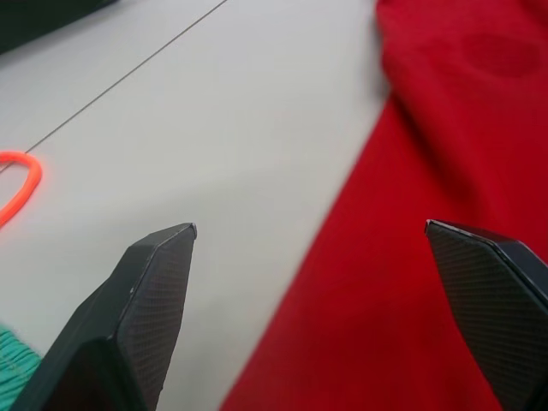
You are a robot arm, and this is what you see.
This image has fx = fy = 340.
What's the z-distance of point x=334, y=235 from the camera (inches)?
5.5 inches
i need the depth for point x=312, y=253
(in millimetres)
137 millimetres
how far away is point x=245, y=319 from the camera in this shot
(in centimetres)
12.1 centimetres
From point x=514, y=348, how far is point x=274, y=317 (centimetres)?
7.4 centimetres
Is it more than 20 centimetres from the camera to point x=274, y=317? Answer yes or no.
no
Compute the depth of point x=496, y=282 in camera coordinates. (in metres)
0.068 metres
